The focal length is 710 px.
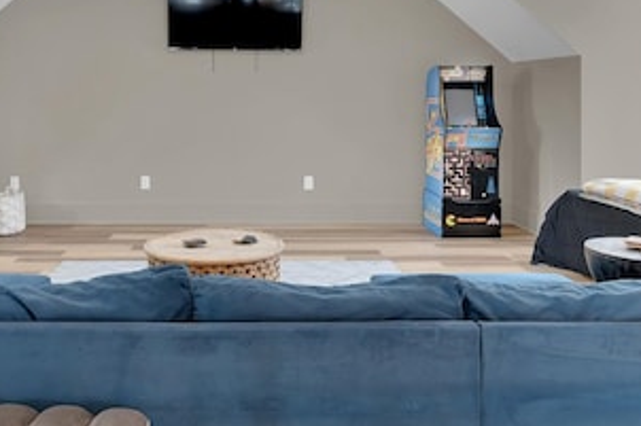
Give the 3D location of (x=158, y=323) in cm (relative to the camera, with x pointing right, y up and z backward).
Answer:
(-42, -28, -183)

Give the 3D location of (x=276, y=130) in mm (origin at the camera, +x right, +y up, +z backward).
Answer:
(-419, 786, -6631)

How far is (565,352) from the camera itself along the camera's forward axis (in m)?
1.93

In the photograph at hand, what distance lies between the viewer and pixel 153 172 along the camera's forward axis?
21.5 ft

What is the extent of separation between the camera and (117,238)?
5.95 metres

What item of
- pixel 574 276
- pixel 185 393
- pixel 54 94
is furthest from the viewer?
pixel 54 94

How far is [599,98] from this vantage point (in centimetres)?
580

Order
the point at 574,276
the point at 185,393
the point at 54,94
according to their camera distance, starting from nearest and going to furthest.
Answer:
the point at 185,393 → the point at 574,276 → the point at 54,94

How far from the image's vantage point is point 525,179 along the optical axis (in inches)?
267

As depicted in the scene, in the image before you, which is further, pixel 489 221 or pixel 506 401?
pixel 489 221

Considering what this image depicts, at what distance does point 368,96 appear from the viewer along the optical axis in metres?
6.67

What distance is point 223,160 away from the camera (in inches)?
260

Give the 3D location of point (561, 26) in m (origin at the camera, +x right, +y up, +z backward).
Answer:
(1.86, 1.48, -5.68)

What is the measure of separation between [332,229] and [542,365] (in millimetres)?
4627

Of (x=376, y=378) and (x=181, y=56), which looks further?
(x=181, y=56)

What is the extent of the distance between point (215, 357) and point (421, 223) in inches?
203

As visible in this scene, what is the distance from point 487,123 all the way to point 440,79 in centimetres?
54

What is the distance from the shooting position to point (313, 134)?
6.67m

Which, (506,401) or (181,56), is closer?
(506,401)

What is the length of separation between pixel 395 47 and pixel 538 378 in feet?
16.8

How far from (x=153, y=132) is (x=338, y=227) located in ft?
6.33

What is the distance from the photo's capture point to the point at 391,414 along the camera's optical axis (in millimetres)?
1880

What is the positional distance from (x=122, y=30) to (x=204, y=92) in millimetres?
972
